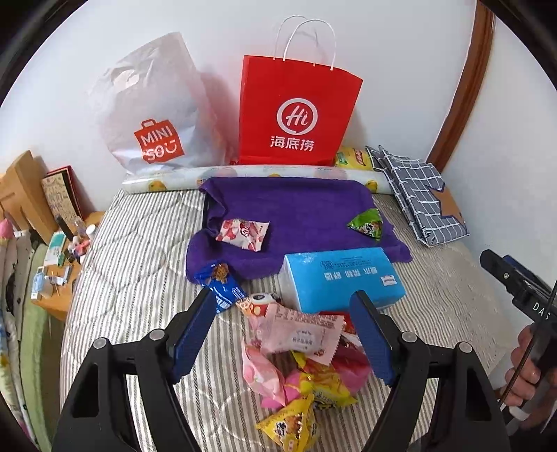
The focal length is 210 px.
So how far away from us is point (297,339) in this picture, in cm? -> 18.6 centimeters
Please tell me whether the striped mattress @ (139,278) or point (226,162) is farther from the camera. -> point (226,162)
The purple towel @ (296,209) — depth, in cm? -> 41.6 centimeters
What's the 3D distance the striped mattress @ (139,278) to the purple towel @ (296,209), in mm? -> 307 millimeters
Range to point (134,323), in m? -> 0.216 meters
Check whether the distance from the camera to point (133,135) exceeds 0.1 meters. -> yes
